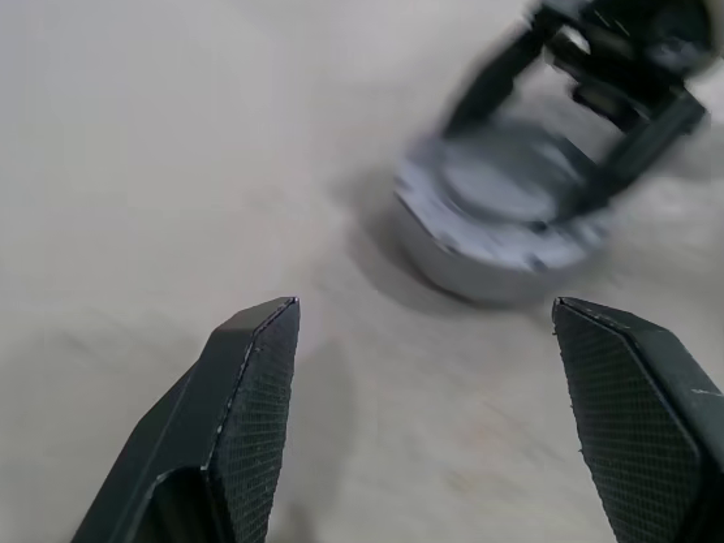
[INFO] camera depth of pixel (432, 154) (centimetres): 22.6
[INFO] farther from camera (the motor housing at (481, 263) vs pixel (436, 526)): motor housing at (481, 263)
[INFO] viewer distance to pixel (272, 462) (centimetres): 8.0
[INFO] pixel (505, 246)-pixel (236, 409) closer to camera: pixel (236, 409)
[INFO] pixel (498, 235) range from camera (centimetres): 19.8
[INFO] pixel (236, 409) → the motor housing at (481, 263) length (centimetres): 13.9
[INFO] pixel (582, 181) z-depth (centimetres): 21.5
